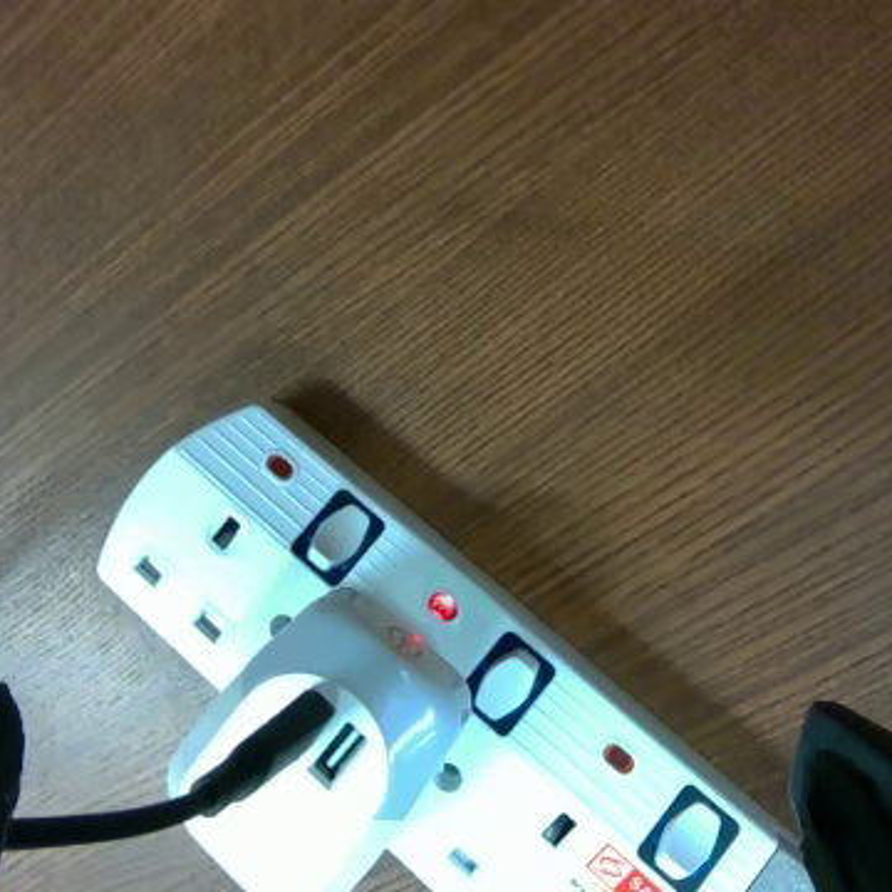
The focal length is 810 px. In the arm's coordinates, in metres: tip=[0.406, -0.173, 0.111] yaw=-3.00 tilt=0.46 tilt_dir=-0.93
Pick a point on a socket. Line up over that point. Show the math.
Socket: at (442, 608)
Spot straight below the gripper: (516, 564)
Gap right in the image: about -0.016 m
Gap up in the image: about -0.008 m
Image right, in the arm's axes = (cos(yaw), sin(yaw)) = (cos(-3.00), sin(-3.00)) = (-0.990, -0.141)
Image up, in the arm's axes = (-sin(yaw), cos(yaw)) = (0.141, -0.990)
Move = gap right * image right + gap up * image up = -0.016 * (-0.990, -0.141) + (-0.008) * (0.141, -0.990) = (0.015, 0.010) m
Target = tip + move = (0.406, -0.173) + (0.015, 0.010) = (0.421, -0.163) m
Length of the move = sqrt(0.015^2 + 0.010^2) = 0.018 m
Lined up already (within 0.02 m)? 0.018 < 0.02, so yes
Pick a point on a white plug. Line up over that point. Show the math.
White plug: at (333, 737)
Spot straight below the gripper: (516, 564)
Gap right in the image: about -0.031 m
Gap up in the image: about -0.027 m
Image right, in the arm's axes = (cos(yaw), sin(yaw)) = (cos(-3.00), sin(-3.00)) = (-0.990, -0.141)
Image up, in the arm's axes = (-sin(yaw), cos(yaw)) = (0.141, -0.990)
Move = gap right * image right + gap up * image up = -0.031 * (-0.990, -0.141) + (-0.027) * (0.141, -0.990) = (0.027, 0.031) m
Target = tip + move = (0.406, -0.173) + (0.027, 0.031) = (0.433, -0.142) m
Length of the move = sqrt(0.027^2 + 0.031^2) = 0.041 m
Lined up already (within 0.02 m)? 0.041 >= 0.02, so no
